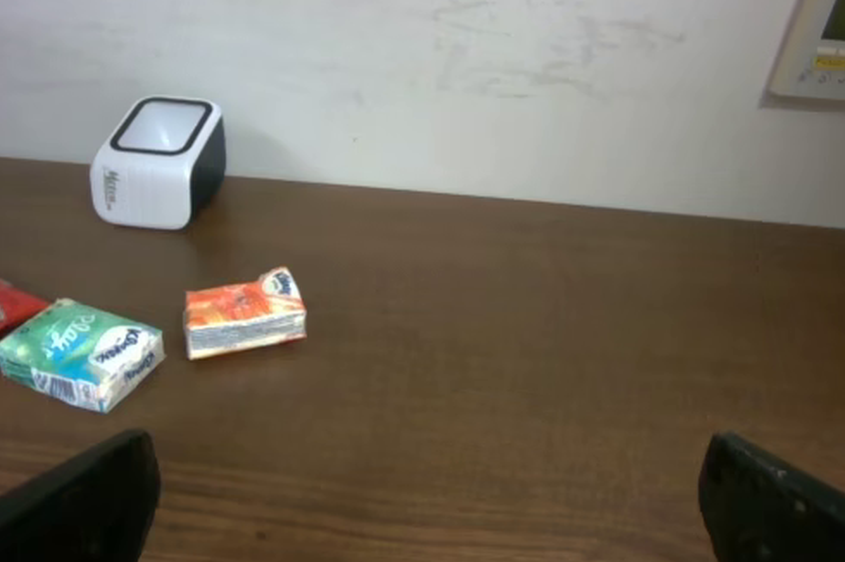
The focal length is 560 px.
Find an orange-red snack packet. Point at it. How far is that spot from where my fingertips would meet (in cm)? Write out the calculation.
Where the fingertips would meet: pixel (425, 460), depth: about 9.5 cm
Orange-red snack packet: pixel (245, 316), depth: about 35.7 cm
Forward = object depth - fingertip depth = 35.7 - 9.5 = 26.2 cm
Right of the fingertips: about -11.5 cm
Down from the fingertips: about 0.4 cm
Distance = sqrt(forward^2 + right^2 + down^2) = sqrt(26.2^2 + (-11.5)^2 + 0.4^2) = 28.6 cm
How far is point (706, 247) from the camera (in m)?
0.56
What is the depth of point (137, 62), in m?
0.57
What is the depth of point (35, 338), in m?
0.32
